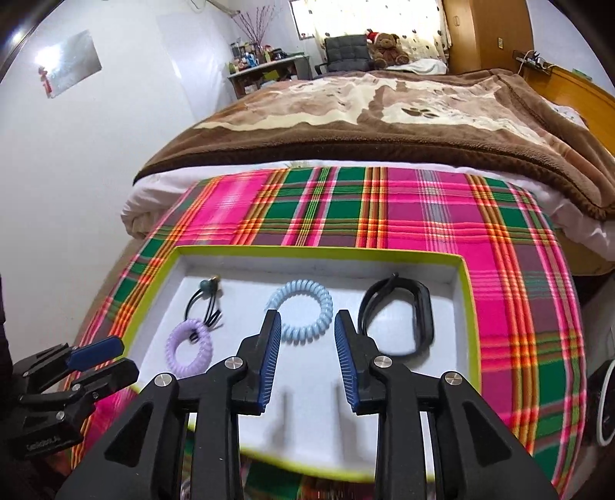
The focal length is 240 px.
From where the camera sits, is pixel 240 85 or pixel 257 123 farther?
pixel 240 85

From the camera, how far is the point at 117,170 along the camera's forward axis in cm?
103.0

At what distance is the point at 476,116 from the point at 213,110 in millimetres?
2021

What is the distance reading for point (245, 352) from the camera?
0.283 feet

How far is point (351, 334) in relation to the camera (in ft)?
0.324

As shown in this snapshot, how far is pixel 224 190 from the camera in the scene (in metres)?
0.356

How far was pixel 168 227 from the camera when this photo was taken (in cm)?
33.0

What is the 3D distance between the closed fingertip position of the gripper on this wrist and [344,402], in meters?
0.065

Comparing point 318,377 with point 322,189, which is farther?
point 322,189

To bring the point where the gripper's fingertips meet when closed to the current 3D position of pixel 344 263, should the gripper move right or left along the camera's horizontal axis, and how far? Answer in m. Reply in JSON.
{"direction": "right", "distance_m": 0.030}

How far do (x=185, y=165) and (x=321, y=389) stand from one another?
643 mm

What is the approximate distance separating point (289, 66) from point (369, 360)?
2.599m

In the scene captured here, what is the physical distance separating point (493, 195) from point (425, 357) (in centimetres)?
22.5

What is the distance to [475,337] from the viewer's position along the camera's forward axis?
11.3 centimetres

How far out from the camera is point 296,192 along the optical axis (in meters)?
0.303

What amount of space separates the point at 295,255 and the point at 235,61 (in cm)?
264.1

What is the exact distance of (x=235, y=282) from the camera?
0.224 metres

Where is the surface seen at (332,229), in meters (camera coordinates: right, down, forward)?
(0.028, -0.031, 0.246)

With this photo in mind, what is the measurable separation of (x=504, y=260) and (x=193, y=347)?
303 millimetres

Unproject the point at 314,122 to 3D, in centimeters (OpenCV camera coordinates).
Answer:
(2.6, -40.9, 62.7)

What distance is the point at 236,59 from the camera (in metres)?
1.732

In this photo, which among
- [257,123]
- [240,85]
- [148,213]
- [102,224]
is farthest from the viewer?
[240,85]

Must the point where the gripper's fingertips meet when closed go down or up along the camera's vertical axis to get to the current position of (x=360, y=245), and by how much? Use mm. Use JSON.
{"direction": "up", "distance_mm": 49}

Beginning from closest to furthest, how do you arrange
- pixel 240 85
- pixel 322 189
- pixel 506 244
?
pixel 506 244, pixel 322 189, pixel 240 85

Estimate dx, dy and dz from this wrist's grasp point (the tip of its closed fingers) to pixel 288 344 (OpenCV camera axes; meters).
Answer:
(-0.014, 0.029, 0.044)

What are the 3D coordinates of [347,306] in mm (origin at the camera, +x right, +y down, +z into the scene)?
(33, 38, 183)

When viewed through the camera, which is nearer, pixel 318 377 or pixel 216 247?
pixel 318 377
